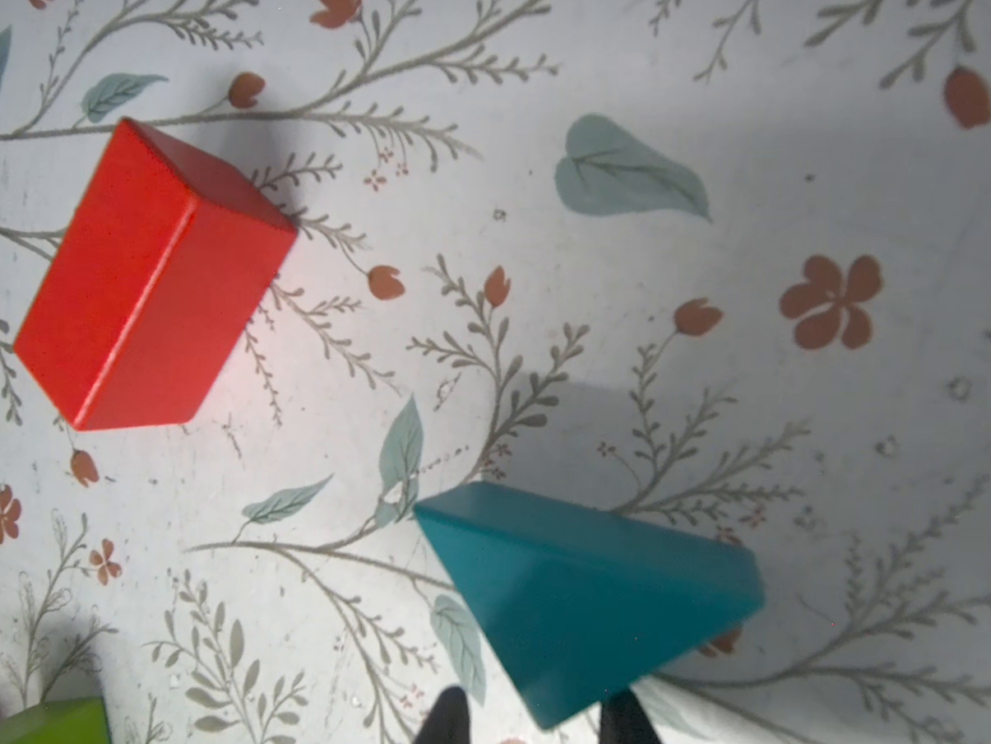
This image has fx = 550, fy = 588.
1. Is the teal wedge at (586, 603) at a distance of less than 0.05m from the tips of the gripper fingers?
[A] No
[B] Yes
[B]
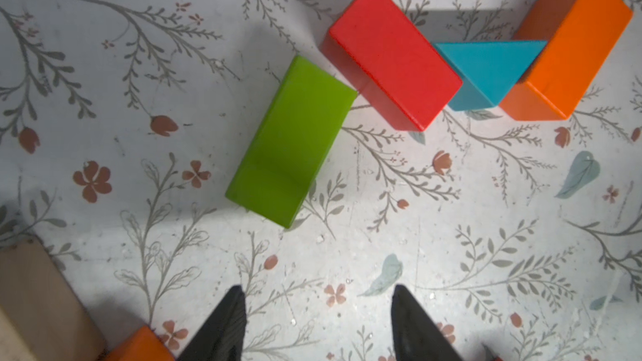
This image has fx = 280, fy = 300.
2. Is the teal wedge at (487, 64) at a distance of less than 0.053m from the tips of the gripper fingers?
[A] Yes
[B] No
[B]
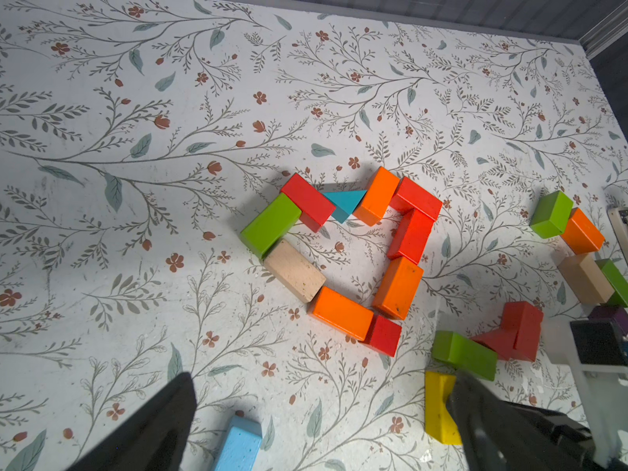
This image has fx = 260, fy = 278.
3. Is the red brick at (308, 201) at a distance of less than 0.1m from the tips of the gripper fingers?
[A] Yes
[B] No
[B]
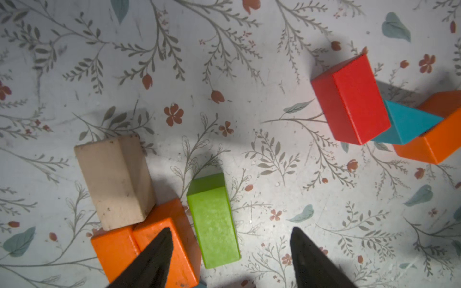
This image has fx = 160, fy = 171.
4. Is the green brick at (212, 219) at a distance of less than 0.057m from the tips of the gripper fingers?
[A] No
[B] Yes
[B]
